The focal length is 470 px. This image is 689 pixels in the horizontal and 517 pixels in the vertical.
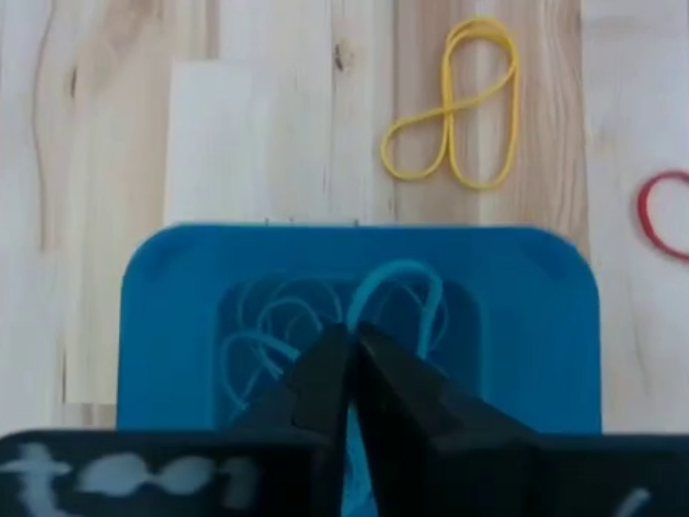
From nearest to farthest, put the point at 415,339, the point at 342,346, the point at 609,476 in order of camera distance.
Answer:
the point at 609,476
the point at 342,346
the point at 415,339

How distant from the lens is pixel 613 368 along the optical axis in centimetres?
18.8

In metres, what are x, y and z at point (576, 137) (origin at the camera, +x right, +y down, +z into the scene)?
(0.095, -0.050, 0.199)

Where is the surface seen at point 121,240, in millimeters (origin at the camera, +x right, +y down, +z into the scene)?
(-95, -8, 191)

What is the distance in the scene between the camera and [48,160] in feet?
0.64

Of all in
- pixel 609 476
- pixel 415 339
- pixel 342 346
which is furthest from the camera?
pixel 415 339

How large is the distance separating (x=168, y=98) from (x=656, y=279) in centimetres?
21.6

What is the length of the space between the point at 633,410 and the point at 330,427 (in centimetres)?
17.3

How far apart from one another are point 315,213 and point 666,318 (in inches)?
5.71

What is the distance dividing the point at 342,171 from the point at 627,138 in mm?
118

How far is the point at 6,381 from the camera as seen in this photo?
0.603ft

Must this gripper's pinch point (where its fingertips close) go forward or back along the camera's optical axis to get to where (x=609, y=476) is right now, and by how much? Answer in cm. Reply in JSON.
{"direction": "back", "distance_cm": 7.2}

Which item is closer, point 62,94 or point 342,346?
point 342,346

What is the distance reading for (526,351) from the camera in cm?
18.7

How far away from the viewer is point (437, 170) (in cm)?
19.6

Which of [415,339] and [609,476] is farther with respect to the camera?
[415,339]

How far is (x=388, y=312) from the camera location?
0.19 metres

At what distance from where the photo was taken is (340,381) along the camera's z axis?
0.08 metres

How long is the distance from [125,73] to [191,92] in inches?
1.26

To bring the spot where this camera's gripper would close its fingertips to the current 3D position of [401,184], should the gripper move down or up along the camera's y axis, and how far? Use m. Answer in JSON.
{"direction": "up", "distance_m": 0.051}

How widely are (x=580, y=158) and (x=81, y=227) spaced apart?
212mm

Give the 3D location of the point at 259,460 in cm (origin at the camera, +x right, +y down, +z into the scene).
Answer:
(-0.7, 1.5, 3.5)

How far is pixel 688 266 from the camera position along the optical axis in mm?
193

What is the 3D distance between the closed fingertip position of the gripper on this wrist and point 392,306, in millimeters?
80

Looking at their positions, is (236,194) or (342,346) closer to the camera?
(342,346)

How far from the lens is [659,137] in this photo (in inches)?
7.83

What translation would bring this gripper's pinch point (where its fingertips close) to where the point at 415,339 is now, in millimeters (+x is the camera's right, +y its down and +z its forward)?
(26, 12, 76)
